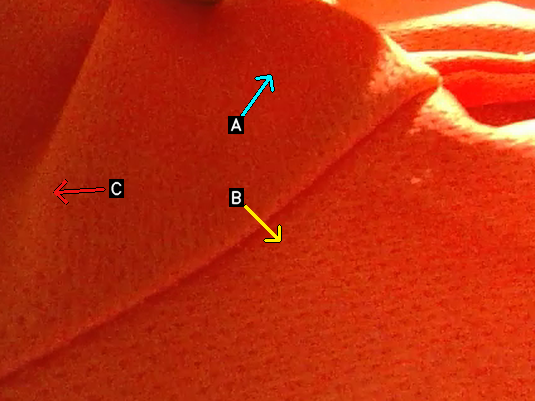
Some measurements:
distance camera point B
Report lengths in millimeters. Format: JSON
{"result_mm": 65}

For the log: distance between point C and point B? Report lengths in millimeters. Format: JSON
{"result_mm": 30}

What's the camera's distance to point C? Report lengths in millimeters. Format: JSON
{"result_mm": 63}

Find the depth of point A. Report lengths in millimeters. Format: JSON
{"result_mm": 75}

